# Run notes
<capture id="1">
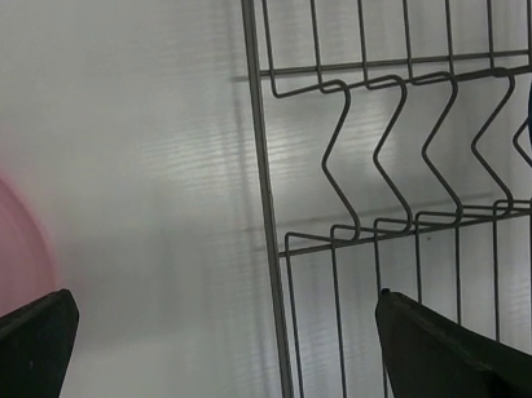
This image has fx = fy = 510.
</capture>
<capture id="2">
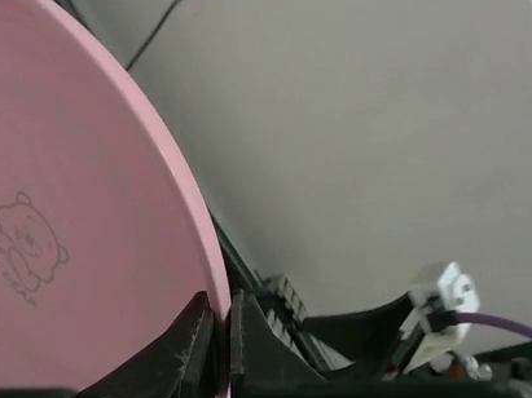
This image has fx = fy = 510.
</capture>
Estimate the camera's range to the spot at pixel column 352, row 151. about 86.9 centimetres
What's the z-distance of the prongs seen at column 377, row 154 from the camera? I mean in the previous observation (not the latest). about 34.5 centimetres
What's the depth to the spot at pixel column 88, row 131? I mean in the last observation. about 14.9 centimetres
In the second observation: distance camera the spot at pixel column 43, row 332 about 20.6 centimetres
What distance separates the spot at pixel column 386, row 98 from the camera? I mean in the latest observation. about 81.7 centimetres
